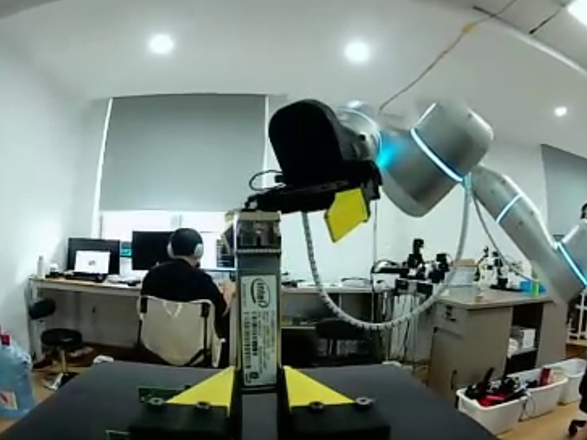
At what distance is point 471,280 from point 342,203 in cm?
280.0

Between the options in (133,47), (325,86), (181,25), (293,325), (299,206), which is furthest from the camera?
(325,86)

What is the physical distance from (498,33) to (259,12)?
161.8 cm

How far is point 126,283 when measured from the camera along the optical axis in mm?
2447

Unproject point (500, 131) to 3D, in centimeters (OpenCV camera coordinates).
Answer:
(248.6, -107.4, 343.0)

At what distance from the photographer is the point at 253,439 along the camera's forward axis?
0.39 m

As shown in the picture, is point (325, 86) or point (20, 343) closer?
point (20, 343)

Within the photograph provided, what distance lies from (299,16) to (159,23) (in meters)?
0.94

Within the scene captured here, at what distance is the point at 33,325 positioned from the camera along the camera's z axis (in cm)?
205.7

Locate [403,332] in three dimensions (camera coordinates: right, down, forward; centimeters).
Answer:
(93.5, 91.8, 263.2)

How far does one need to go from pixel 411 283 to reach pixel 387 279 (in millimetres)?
407

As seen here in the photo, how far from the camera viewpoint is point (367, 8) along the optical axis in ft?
5.89

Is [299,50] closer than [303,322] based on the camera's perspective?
Yes

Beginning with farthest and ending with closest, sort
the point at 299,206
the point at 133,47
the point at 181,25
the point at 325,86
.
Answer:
the point at 325,86, the point at 133,47, the point at 181,25, the point at 299,206

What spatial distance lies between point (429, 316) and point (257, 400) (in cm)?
205.2

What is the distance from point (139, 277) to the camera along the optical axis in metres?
2.72

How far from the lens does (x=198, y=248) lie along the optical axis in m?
2.05

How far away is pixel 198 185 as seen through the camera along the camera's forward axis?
3.05m

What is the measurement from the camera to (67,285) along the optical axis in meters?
2.16

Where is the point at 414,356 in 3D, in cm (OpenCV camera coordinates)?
(102.6, 110.3, 252.7)

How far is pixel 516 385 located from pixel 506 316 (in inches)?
17.13

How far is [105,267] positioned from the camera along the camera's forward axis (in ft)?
8.73
